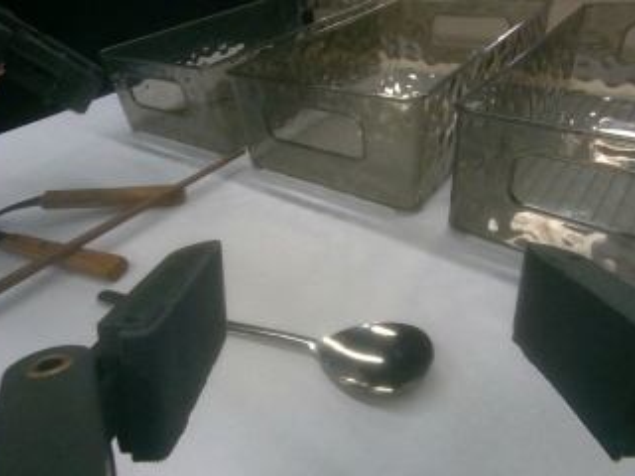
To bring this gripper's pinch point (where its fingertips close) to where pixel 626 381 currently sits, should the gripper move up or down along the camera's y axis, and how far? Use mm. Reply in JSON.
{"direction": "down", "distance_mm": 17}

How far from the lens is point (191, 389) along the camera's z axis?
0.079 metres

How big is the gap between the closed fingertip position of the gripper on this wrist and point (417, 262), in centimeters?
13.8

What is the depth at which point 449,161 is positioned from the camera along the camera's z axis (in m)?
0.292

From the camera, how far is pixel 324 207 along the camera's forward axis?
29.7 centimetres

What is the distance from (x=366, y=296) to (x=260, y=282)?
0.060 meters

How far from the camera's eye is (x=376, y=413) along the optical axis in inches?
6.86

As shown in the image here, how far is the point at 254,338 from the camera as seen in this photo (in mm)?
213

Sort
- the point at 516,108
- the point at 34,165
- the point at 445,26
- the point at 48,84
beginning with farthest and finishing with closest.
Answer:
1. the point at 445,26
2. the point at 34,165
3. the point at 516,108
4. the point at 48,84

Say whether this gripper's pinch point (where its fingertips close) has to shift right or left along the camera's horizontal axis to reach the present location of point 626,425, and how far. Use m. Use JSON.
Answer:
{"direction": "right", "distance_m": 0.038}

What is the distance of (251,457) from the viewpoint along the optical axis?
0.166m

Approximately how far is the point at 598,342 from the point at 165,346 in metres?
0.073

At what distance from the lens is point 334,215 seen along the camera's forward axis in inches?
11.36

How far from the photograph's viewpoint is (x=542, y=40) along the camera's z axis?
0.962 ft

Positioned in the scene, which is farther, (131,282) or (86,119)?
(86,119)

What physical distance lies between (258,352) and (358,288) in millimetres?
62

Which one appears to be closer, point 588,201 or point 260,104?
point 588,201

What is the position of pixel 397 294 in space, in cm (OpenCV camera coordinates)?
(4.2, 3.0, 22.5)

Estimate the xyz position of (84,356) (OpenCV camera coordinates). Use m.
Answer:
(-0.034, 0.017, 0.064)

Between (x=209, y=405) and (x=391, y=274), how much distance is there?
0.114 metres

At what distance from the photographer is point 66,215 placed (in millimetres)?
326

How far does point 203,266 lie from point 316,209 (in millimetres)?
215

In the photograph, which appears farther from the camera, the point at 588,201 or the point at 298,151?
the point at 298,151

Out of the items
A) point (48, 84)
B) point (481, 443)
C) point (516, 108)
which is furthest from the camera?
point (516, 108)

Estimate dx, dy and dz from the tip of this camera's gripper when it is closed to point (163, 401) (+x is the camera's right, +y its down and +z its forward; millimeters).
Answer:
(-36, 19, -45)

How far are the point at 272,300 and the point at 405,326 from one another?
7.6 cm

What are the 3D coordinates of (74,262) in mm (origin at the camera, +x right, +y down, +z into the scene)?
(-147, 15, 264)
